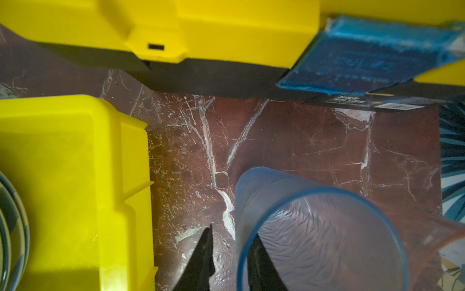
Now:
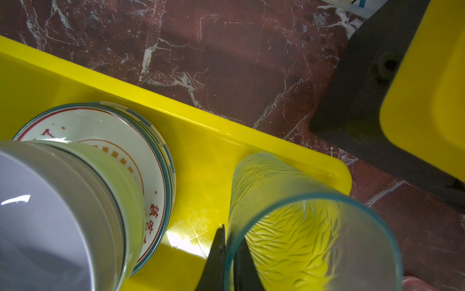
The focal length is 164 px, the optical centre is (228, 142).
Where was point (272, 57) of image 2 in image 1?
hidden
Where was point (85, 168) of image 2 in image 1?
out of view
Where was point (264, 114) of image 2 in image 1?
[103, 92]
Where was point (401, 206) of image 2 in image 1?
[275, 124]
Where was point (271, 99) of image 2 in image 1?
[104, 74]
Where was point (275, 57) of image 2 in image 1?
hidden
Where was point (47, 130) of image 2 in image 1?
out of view
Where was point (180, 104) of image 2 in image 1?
out of view
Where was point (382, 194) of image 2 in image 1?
[252, 121]
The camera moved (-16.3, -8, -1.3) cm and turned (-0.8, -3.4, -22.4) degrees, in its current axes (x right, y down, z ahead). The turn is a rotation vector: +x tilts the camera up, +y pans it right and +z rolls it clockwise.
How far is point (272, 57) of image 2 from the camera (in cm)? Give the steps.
Same point in image 1: hidden, so can't triangulate
Depth by eye ≈ 22.9 cm
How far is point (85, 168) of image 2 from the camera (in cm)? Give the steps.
Same point in image 1: out of view, so can't triangulate
Depth by eye ≈ 12.0 cm
